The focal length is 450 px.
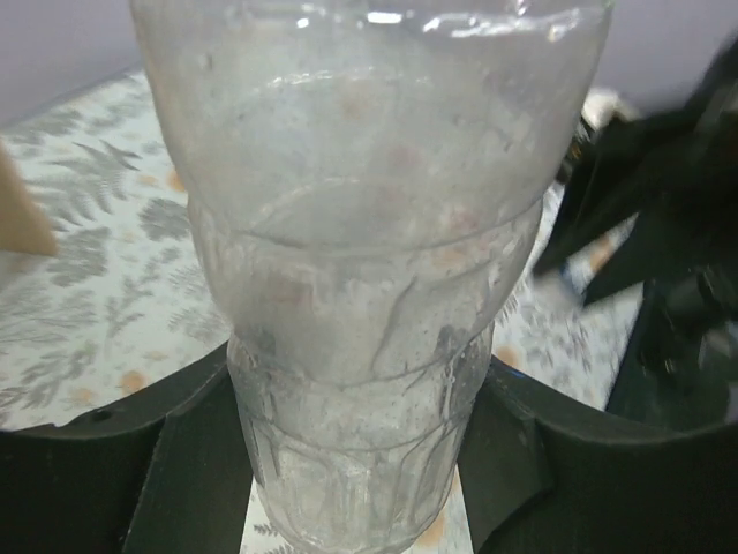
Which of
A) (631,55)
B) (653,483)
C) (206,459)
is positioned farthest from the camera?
(631,55)

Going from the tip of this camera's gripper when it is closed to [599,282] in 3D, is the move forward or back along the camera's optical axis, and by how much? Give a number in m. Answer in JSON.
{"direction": "forward", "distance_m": 0.106}

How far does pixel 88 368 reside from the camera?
38.9 centimetres

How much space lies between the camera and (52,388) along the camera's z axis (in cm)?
37.4

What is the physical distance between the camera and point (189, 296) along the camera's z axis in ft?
1.459

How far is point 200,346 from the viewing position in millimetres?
421

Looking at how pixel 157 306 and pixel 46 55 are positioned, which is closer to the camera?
pixel 157 306

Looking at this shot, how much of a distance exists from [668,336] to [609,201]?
1.425ft

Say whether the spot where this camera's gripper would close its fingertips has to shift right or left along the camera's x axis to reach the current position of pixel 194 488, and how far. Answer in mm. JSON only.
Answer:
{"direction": "left", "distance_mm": 29}

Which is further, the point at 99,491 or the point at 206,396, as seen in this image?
the point at 206,396

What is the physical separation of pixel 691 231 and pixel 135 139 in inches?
21.59

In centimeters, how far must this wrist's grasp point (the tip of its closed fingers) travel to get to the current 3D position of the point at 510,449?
7.4

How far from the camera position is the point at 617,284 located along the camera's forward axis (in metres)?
0.245

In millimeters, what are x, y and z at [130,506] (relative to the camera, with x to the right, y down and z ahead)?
(-31, 31, 61)

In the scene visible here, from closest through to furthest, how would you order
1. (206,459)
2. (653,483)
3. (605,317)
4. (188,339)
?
(653,483), (206,459), (188,339), (605,317)

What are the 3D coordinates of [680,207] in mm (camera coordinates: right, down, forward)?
(163, -37, 227)

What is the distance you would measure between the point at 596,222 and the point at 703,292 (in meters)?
0.408

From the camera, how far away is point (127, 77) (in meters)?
0.581

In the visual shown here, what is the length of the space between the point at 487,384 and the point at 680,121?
0.176 meters

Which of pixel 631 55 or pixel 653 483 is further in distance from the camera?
pixel 631 55

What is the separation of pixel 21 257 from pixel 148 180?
14.7 centimetres

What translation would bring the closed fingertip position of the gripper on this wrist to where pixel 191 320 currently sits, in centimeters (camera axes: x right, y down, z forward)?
(-15.9, 1.9, 28.3)

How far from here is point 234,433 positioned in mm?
107

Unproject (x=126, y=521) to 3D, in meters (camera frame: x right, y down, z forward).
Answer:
(-0.033, 0.034, 0.063)

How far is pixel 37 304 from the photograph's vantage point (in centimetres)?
40.8

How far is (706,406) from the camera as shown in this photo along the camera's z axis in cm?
51.6

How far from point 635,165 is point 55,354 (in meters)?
0.451
